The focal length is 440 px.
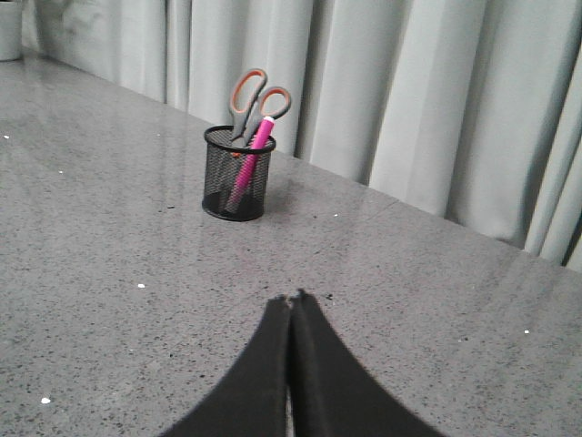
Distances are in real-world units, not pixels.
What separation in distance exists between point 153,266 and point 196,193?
18.2 cm

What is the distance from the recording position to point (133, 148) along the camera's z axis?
715 mm

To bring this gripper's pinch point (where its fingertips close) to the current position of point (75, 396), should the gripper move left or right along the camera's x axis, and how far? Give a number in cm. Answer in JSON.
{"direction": "left", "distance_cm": 14.8}

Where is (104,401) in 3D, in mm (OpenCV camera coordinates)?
(-128, 130, 303)

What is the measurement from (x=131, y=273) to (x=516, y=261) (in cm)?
47.1

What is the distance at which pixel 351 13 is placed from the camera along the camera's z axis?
2.179 feet

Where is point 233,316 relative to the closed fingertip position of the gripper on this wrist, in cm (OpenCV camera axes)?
(-5.6, 6.4, 28.3)

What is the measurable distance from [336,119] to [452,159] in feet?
0.640

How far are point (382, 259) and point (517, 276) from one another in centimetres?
17.1

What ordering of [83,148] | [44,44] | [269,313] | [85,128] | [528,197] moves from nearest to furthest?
[269,313] → [528,197] → [83,148] → [85,128] → [44,44]

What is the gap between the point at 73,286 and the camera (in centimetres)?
40.1

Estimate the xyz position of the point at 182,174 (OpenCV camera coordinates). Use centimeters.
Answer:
(-16.6, -5.1, 66.0)

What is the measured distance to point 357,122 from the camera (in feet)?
2.367

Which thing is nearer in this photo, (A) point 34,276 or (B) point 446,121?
(A) point 34,276

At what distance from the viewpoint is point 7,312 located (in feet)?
1.183

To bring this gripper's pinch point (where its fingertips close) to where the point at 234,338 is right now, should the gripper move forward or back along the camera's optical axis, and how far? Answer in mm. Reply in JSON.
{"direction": "forward", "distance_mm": 258}

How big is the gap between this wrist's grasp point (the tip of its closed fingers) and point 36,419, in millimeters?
254

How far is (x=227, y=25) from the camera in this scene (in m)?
0.824

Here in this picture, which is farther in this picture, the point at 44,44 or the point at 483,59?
the point at 44,44

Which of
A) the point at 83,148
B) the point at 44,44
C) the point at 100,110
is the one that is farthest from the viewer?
the point at 44,44

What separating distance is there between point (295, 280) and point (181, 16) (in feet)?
2.109

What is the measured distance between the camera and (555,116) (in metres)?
0.574

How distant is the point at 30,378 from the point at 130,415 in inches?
3.06

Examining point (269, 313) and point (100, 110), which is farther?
point (100, 110)

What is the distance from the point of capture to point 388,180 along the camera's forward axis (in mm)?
712

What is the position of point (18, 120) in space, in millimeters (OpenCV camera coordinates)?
(-458, -147, 747)

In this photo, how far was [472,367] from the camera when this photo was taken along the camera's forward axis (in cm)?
39.3
